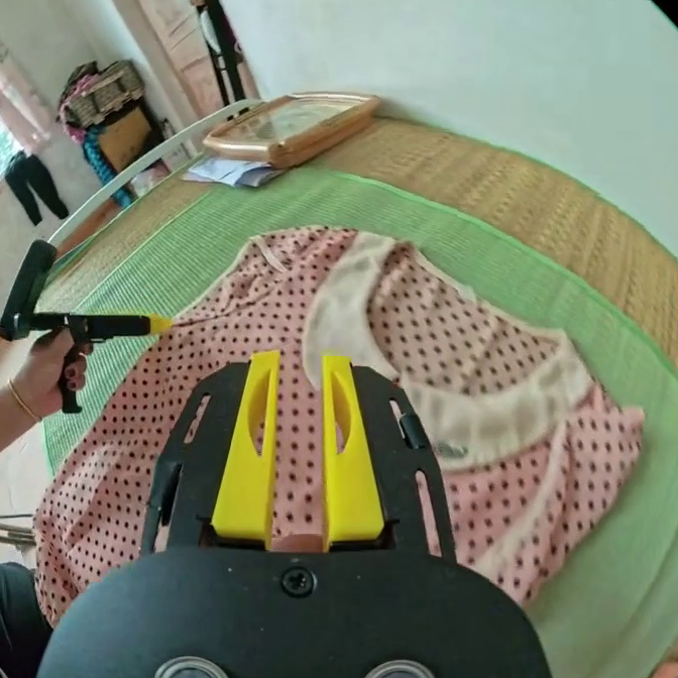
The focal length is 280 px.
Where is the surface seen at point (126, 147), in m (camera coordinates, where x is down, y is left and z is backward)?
(-1.527, 1.546, -1.497)

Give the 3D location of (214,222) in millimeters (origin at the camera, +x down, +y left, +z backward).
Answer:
(-237, 240, -504)

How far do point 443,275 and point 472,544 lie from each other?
0.964 feet

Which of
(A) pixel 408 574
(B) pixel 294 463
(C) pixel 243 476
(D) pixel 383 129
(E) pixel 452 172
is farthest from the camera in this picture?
(D) pixel 383 129

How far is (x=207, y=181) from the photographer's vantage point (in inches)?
24.01

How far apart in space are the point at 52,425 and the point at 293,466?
44.7 centimetres

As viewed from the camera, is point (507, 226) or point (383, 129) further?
point (383, 129)

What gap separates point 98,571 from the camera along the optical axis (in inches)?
7.18

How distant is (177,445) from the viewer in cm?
6.8

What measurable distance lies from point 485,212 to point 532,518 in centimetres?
41.0

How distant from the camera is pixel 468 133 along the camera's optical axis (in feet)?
1.69

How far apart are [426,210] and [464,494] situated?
38.9 cm

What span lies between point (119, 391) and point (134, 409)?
0.131 feet

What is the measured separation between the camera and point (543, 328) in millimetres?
291

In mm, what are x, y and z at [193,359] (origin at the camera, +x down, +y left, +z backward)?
(24, 184, -327)

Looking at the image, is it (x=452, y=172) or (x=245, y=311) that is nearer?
(x=245, y=311)

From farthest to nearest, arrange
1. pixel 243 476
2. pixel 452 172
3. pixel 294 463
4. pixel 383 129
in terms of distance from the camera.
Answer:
1. pixel 383 129
2. pixel 452 172
3. pixel 294 463
4. pixel 243 476

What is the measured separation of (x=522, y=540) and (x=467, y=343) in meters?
0.20

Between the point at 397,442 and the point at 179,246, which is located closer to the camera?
the point at 397,442

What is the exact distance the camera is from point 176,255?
1.555 feet

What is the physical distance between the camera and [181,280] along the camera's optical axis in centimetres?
43.2

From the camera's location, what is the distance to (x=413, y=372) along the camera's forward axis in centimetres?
29.1

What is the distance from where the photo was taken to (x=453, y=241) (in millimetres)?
373
